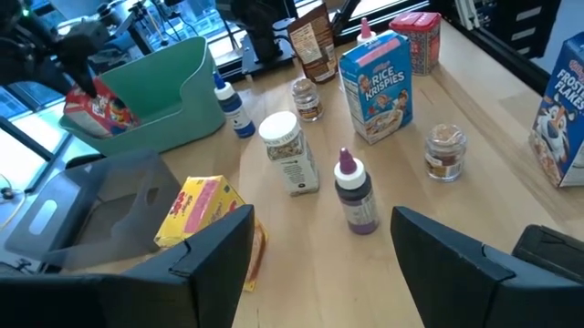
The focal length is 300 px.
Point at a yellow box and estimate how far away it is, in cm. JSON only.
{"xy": [207, 199], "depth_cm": 26.6}
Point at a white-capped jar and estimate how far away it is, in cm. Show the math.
Position in the image: (280, 131)
Edge pixels: (272, 161), (308, 146)
Apparent size = sqrt((308 - 272)^2 + (161 - 146)^2) = 39 px
Physical size ≈ 4.6 cm
Distance = focal length * physical size / apparent size = 300 * 4.6 / 39 = 35.4 cm
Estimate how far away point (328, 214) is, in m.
0.36
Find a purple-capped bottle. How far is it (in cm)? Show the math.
Position in the image: (353, 186)
Edge pixels: (337, 194), (371, 187)
Apparent size = sqrt((371 - 337)^2 + (194 - 187)^2) = 35 px
Physical size ≈ 3.3 cm
Distance = focal length * physical size / apparent size = 300 * 3.3 / 35 = 28.3 cm
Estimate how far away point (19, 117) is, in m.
3.53
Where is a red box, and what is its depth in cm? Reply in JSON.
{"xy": [416, 25], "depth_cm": 43.3}
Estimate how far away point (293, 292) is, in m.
0.31
